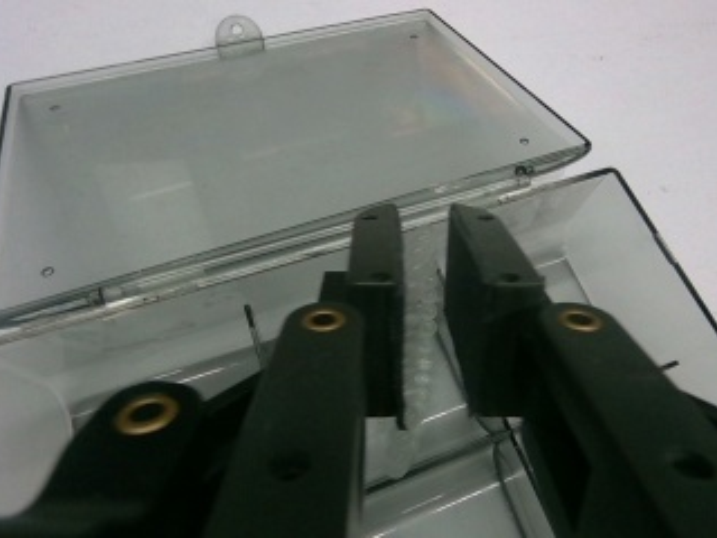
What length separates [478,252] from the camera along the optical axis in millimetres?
92

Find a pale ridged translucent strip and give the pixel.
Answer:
[420, 337]

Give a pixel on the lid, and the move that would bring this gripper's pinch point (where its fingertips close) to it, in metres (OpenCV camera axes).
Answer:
(249,144), offset (-0.061, -0.053, 0.090)

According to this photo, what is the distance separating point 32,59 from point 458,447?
0.768 ft

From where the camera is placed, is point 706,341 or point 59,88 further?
point 59,88

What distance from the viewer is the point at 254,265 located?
14.2 cm

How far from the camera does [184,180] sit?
0.628 feet

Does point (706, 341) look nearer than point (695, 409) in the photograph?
No

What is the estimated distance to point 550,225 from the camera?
17.3 cm

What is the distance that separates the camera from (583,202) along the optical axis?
16.3cm

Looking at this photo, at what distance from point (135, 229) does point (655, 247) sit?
0.176 metres

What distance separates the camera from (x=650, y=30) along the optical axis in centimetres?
24.9

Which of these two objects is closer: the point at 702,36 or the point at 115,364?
the point at 115,364

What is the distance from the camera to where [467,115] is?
8.41 inches

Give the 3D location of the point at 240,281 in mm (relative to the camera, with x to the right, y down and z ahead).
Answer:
(-34, 4, 142)

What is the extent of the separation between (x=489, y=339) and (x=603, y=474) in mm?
32

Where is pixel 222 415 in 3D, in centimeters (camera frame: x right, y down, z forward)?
(-1.9, 2.1, 6.9)

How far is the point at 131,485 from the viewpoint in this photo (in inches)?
2.12

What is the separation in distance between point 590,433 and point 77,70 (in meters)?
0.240
